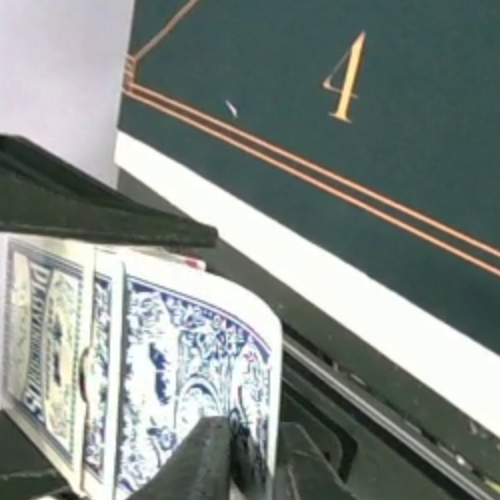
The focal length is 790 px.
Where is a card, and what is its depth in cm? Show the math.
Pixel: (51, 271)
Edges: (40, 448), (52, 241)
Span in pixels = sqrt((52 - 40)**2 + (448 - 241)**2) = 207 px
Actual span ~ 6.1 cm
Distance = focal length * actual span / span in pixels = 790 * 6.1 / 207 = 23.3 cm
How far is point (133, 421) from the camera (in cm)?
18.5
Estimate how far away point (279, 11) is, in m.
0.451
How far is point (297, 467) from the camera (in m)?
0.115
